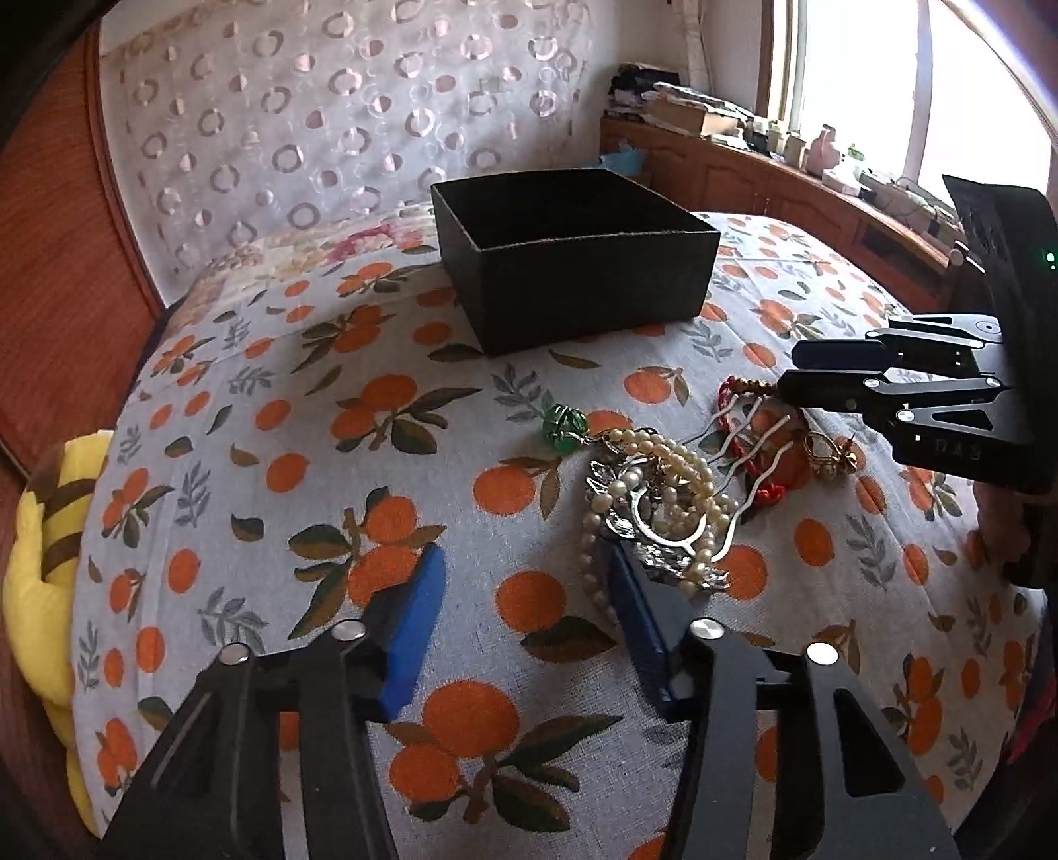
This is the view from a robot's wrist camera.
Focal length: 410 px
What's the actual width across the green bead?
18mm
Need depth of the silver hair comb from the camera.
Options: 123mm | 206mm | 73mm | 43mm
123mm
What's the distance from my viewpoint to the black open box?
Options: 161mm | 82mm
161mm
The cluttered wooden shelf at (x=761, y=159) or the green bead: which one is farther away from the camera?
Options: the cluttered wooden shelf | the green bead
the cluttered wooden shelf
